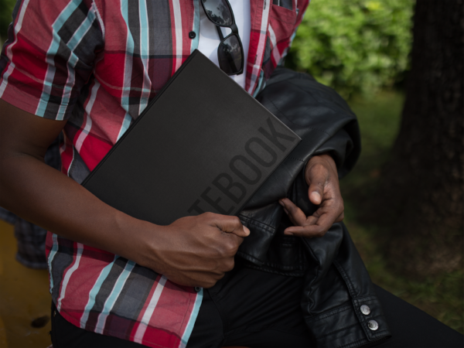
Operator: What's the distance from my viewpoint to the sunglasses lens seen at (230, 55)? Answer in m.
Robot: 0.701m
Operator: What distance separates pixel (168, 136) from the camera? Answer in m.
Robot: 0.664m
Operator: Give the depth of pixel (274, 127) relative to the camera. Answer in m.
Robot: 0.668m
